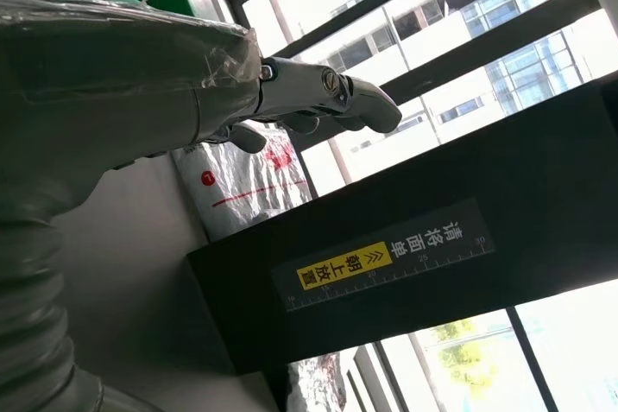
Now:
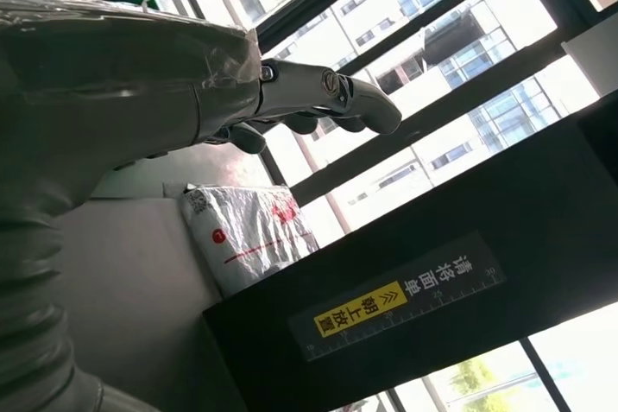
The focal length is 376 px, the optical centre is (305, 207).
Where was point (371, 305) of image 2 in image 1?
[355, 263]
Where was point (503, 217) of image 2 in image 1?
[503, 185]
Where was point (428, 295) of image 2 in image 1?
[414, 259]
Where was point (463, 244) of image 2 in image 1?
[456, 210]
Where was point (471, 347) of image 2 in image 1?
[456, 311]
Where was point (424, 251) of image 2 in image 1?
[415, 214]
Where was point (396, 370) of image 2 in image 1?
[377, 327]
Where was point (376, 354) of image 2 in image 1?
[356, 311]
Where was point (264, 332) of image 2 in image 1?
[247, 280]
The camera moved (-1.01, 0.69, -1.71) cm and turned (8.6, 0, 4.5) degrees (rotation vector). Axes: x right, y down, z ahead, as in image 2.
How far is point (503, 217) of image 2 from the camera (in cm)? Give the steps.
Match in image 1: (503, 185)
Lens distortion: small
With the camera's turn undone = (503, 185) rotated by (-8.6, 0, -4.5) degrees = (503, 226)
Shift in y = 226 - 217 = 9 px, too small to triangulate
Estimated depth ≈ 32.6 cm
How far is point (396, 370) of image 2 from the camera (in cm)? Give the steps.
Match in image 1: (377, 327)
Lens distortion: small
With the camera's turn undone = (377, 327) rotated by (-8.6, 0, -4.5) degrees = (393, 386)
Shift in y = 386 - 370 = 16 px
Pixels from centre = 386 - 207 = 179 px
Depth = (focal length × move down - pixels from centre × move ahead) / shift = (376 × 0.69 - 179 × (-1.71)) / 16 = (259.44 - (-306.09)) / 16 = 565.53 / 16 = 35.3 cm
